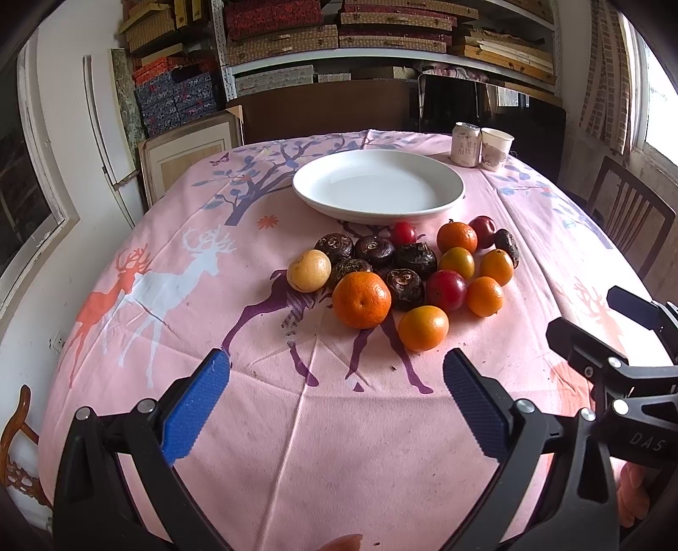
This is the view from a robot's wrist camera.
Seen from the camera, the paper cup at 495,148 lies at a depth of 16.0 inches.
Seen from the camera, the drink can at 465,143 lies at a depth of 16.9 inches.
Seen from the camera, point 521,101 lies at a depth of 56.0 inches.
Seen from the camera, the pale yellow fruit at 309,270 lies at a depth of 9.1 inches.
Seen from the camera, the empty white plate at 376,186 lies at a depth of 15.5 inches.
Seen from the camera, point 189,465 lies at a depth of 5.2 inches.
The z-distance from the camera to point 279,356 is 8.1 inches.
